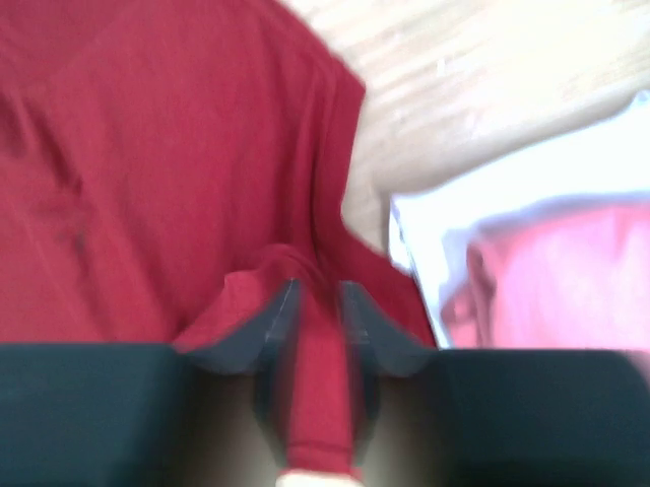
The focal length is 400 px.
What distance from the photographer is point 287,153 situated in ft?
0.883

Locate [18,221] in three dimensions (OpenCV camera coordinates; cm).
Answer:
(-24.9, -1.7, 31.9)

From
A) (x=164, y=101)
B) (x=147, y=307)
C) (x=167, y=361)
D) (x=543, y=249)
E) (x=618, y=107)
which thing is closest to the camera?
(x=167, y=361)

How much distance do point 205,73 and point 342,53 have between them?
0.095 m

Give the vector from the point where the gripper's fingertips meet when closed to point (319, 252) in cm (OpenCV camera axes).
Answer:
(-0.2, -1.2, 12.3)

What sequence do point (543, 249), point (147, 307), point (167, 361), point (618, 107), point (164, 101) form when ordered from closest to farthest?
1. point (167, 361)
2. point (543, 249)
3. point (618, 107)
4. point (164, 101)
5. point (147, 307)

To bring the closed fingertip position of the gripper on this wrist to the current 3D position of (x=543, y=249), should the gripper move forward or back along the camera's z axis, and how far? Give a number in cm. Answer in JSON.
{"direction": "forward", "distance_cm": 3.1}

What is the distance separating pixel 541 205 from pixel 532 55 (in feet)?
0.321

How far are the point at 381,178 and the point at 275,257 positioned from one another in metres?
0.088

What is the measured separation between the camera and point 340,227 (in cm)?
26.5

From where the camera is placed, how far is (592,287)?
0.601ft

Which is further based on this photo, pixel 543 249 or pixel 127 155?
pixel 127 155

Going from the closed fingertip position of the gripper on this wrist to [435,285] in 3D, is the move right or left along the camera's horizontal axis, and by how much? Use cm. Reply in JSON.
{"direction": "right", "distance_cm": 6.8}

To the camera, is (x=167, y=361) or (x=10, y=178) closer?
(x=167, y=361)

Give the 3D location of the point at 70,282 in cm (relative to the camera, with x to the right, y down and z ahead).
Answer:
(-20.6, 3.2, 31.8)

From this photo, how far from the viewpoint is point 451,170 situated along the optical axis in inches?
9.96

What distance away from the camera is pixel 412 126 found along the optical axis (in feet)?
0.833

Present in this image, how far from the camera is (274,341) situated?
0.087 m

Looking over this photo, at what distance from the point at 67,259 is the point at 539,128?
355 millimetres

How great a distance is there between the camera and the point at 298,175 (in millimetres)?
267

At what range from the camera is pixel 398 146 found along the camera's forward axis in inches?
10.13

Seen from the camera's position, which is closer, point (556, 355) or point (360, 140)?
point (556, 355)

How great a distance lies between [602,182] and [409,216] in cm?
9.9

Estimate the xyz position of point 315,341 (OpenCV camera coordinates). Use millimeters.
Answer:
(-7, 64, 260)

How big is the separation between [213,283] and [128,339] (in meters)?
0.086

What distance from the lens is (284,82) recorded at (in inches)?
10.31

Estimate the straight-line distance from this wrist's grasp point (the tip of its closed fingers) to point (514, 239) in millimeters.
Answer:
98
